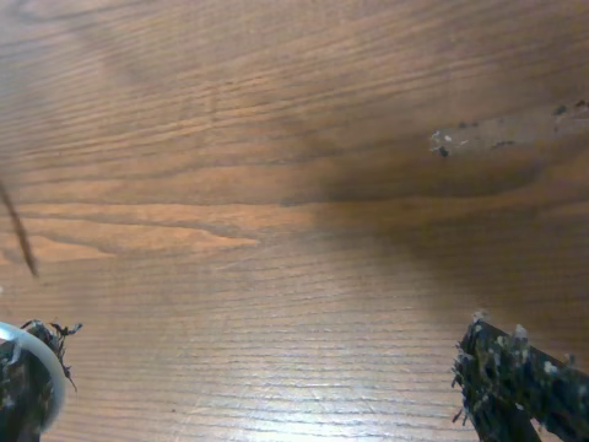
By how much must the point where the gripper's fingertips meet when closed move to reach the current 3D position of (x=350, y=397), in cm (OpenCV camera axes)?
(3.7, 5.2, 10.4)

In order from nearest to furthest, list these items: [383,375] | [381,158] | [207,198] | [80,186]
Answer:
[383,375], [381,158], [207,198], [80,186]

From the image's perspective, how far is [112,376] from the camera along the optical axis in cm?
23.4

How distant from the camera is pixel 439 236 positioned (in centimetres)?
20.5

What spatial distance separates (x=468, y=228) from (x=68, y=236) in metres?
0.254

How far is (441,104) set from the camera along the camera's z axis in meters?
0.220

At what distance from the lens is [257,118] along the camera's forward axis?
9.79 inches

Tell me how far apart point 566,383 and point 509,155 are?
0.156 m

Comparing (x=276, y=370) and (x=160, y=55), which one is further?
(x=160, y=55)

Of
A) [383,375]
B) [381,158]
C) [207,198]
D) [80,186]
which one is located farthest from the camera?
[80,186]

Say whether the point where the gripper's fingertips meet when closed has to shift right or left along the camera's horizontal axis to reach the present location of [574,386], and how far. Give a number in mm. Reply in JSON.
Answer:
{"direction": "right", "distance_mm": 57}

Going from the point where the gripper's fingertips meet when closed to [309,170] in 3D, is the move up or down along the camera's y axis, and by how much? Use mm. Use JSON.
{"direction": "up", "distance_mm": 64}

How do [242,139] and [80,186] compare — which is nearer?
[242,139]

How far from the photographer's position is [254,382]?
21.1cm

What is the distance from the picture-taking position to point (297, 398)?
8.03 inches

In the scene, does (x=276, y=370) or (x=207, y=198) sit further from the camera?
(x=207, y=198)

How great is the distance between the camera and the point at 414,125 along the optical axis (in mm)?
221

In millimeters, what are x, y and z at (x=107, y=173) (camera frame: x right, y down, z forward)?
(-134, -34, 272)

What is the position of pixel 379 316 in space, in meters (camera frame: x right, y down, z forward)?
(0.042, 0.047, 0.203)

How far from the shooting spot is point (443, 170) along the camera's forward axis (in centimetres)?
21.1

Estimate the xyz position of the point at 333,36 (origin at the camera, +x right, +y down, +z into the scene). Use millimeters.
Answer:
(23, -114, 248)

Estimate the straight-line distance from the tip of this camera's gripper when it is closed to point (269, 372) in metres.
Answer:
0.125

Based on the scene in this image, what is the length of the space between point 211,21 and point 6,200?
0.213 metres

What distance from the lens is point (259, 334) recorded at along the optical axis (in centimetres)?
21.6

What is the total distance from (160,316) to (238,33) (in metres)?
0.194

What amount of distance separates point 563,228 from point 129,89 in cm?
28.0

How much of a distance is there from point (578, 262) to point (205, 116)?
216 mm
